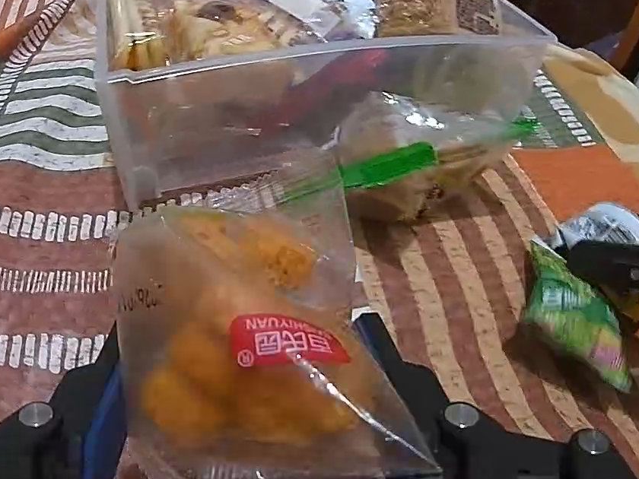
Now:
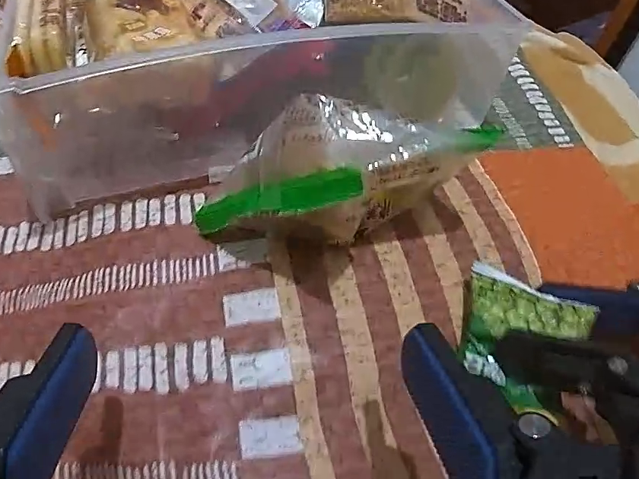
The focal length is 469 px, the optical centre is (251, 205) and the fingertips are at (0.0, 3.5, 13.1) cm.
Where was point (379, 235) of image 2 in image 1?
[436, 215]
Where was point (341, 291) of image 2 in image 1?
[409, 260]
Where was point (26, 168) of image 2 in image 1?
[120, 159]
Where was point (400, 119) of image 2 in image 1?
[454, 112]
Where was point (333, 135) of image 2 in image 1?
[404, 122]
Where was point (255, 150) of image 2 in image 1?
[334, 139]
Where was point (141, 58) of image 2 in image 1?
[235, 59]
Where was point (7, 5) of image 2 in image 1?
[87, 17]
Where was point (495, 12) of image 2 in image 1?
[523, 27]
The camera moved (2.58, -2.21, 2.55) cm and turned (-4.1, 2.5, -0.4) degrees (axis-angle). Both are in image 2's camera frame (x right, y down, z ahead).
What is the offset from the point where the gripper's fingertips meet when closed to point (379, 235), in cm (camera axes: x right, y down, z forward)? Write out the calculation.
Match in image 1: (436, 215)
Lens distortion: small
Corrected for the turn = (436, 215) rotated by (4.1, -2.5, 0.4) degrees = (413, 183)
Shift in y = 183 - 235 = -52 px
Pixels from centre = 183 - 205 = -22 px
Depth = (focal length · move down - pixels from centre · move ahead) / shift = (469 · (-2.21) - (-22) · 2.55) / (-52) = (-1036.49 - (-56.1)) / (-52) = -980.39 / (-52) = 18.9 cm
Right of the camera = (x - centre x) · depth / focal length = (379 - 251) · 18.9 / 469 = 5.2 cm
Down from the camera = (y - centre y) · depth / focal length = (235 - 205) · 18.9 / 469 = 1.2 cm
From the fingertips = (right, down, depth) - fingertips = (5.2, 1.2, 18.9) - (0.0, 3.5, 13.1) = (5.2, -2.3, 5.8) cm
Between the fingers? no
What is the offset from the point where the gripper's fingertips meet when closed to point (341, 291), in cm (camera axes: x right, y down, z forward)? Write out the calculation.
Match in image 1: (409, 260)
Lens distortion: small
Corrected for the turn = (409, 260) rotated by (4.1, -2.5, 0.4) degrees = (385, 227)
Shift in y = 227 - 291 = -64 px
Pixels from centre = 227 - 205 = 22 px
Depth = (focal length · move down - pixels from centre · move ahead) / shift = (469 · (-2.21) - 22 · 2.55) / (-64) = (-1036.49 - 56.1) / (-64) = -1092.59 / (-64) = 17.1 cm
Right of the camera = (x - centre x) · depth / focal length = (341 - 251) · 17.1 / 469 = 3.3 cm
Down from the camera = (y - centre y) · depth / focal length = (291 - 205) · 17.1 / 469 = 3.1 cm
From the fingertips = (right, down, depth) - fingertips = (3.3, 3.1, 17.1) - (0.0, 3.5, 13.1) = (3.3, -0.4, 4.0) cm
Between the fingers? no
